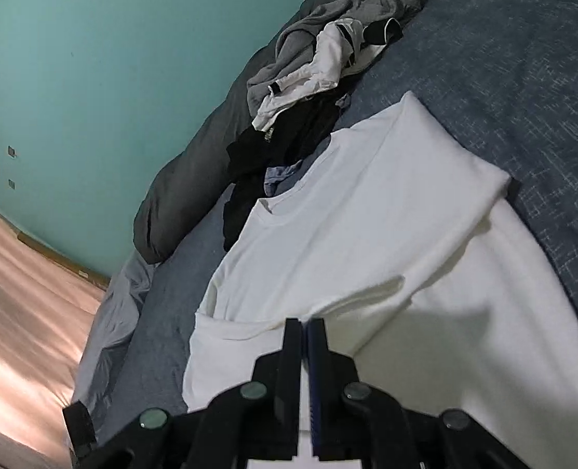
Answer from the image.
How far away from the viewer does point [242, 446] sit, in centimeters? Point [242, 446] sits about 5.9 cm away.
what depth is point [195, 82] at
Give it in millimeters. Roughly 1102 mm from the viewpoint.
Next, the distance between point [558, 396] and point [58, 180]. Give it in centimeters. They're about 195.5 cm apart.
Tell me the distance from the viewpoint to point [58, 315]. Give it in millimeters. It's roughly 1523 mm from the lens.
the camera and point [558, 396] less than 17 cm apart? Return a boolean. true
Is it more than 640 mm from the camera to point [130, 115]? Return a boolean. true
